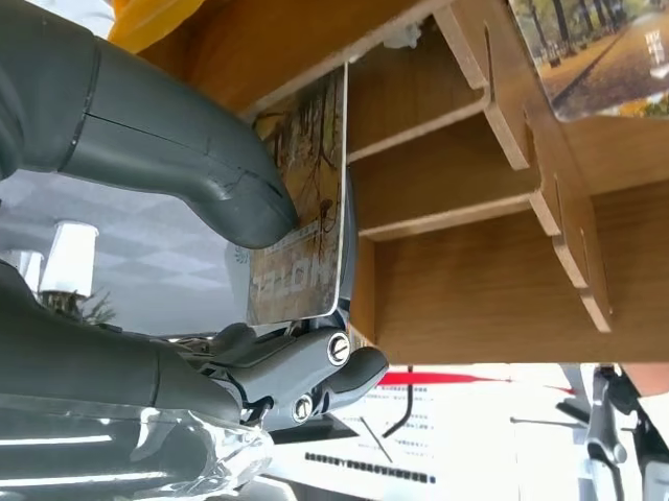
**Question:** Taking depth into account, what's the distance between the point at x=577, y=411 and the box near x=496, y=271? Use centimetres.
**Answer:** About 309.8 centimeters.

**Question:** How much distance separates the camera from the box near x=496, y=271? Use centimetres.
**Answer:** About 21.4 centimeters.

**Question:** Tell me the distance between the camera and the point at x=411, y=297. Use centimetres.
**Answer:** About 23.9 centimeters.

